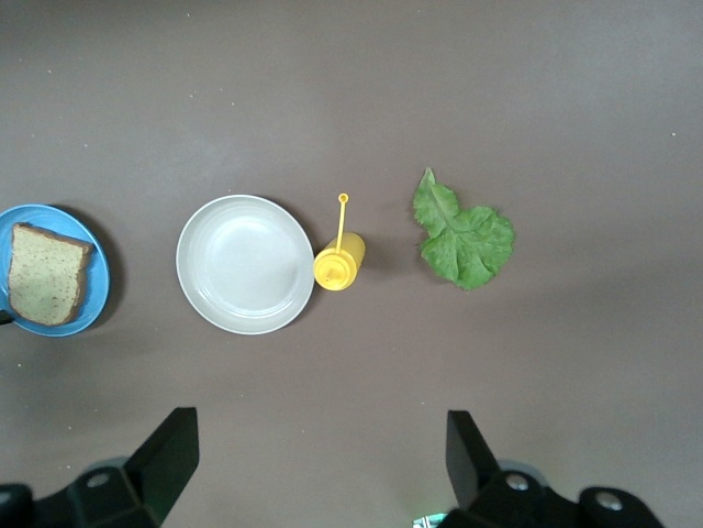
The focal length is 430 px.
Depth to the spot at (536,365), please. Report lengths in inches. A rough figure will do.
24 inches
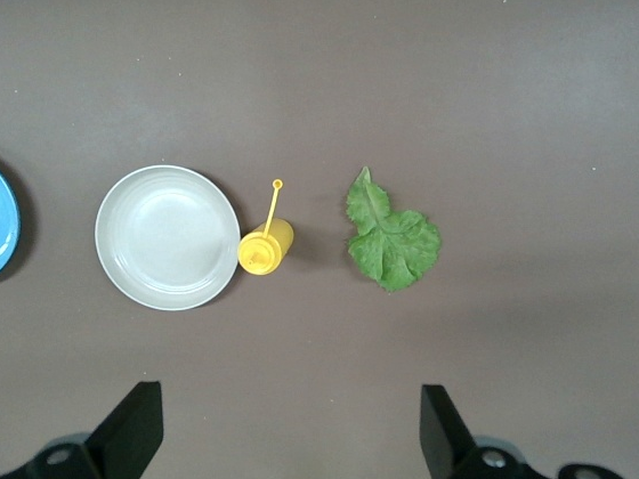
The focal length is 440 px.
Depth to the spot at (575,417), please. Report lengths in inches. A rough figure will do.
25 inches
